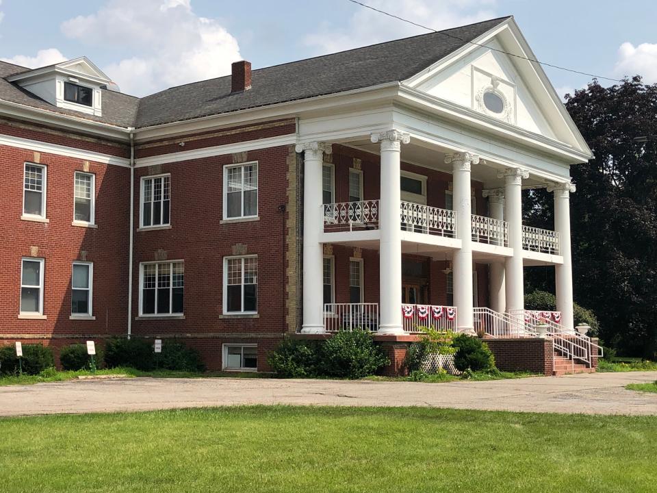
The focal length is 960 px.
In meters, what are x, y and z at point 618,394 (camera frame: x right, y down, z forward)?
(6.07, 3.10, 20.09)

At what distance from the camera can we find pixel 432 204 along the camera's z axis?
1355 inches

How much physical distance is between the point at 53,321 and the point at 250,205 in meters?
7.08

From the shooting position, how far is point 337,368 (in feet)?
85.3

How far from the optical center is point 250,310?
29.6 m

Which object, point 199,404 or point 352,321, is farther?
point 352,321

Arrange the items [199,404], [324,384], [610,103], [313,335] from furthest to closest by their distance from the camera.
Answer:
[610,103], [313,335], [324,384], [199,404]

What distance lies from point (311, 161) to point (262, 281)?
394 cm

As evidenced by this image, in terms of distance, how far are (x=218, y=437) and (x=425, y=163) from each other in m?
22.8

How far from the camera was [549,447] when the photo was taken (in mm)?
11453

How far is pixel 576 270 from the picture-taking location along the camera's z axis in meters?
43.5

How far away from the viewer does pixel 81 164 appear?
3078 cm

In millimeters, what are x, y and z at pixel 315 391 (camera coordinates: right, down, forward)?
(-289, 3135, 20797)

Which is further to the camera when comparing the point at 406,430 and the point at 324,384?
the point at 324,384

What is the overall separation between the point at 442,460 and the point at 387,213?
1677 centimetres

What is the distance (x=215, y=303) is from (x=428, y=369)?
24.5ft

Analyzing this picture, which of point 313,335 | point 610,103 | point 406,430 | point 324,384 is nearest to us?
point 406,430

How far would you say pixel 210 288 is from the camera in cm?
3044

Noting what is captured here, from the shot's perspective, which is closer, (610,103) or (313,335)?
(313,335)

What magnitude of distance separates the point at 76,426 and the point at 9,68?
22.8m

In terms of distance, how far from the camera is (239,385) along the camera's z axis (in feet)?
76.0

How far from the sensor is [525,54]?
3250 centimetres

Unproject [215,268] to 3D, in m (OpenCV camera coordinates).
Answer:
(-3.58, 0.70, 30.36)
